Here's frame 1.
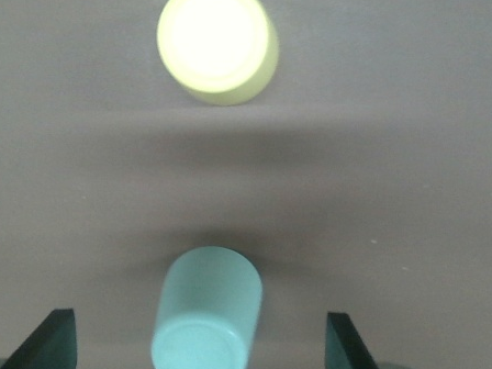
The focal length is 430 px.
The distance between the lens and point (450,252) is 32 cm.
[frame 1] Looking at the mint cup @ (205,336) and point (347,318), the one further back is the mint cup @ (205,336).
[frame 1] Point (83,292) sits 33 cm from the camera.
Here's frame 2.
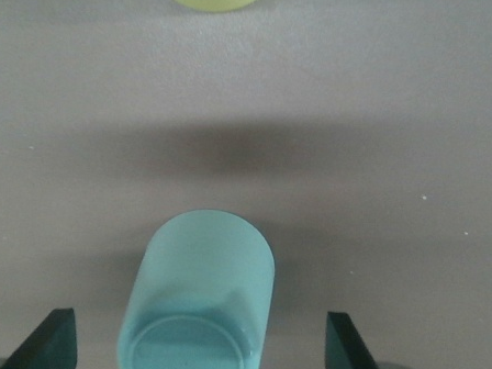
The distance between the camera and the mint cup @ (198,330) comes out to 16 cm.
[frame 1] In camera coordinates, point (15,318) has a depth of 34 cm.
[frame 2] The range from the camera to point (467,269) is 24 cm.
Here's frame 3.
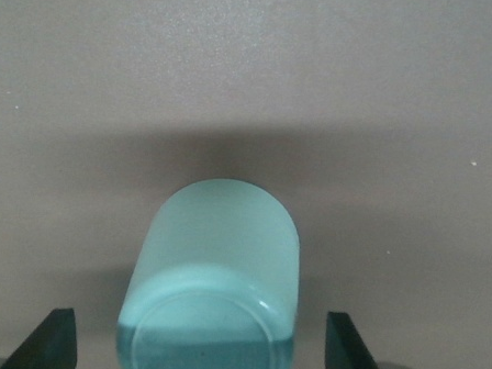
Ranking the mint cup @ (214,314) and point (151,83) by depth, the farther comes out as point (151,83).
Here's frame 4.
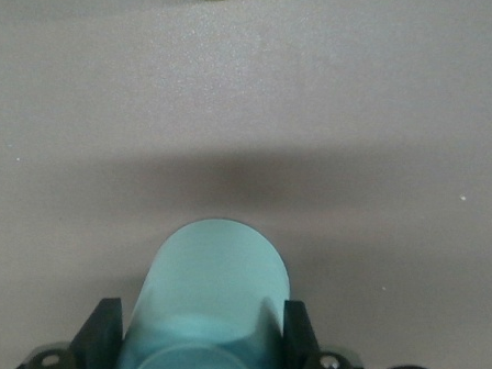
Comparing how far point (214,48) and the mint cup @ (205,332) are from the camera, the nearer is the mint cup @ (205,332).
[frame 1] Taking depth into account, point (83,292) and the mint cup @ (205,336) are 13 cm apart.
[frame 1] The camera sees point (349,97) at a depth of 30 cm.
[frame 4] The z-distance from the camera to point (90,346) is 12 cm.
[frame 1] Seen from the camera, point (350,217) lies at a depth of 31 cm.
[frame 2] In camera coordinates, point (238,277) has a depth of 19 cm.
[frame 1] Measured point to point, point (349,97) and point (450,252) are 14 cm apart.
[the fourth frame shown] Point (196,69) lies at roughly 20 cm from the camera.
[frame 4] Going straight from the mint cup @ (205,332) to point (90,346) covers 3 cm.
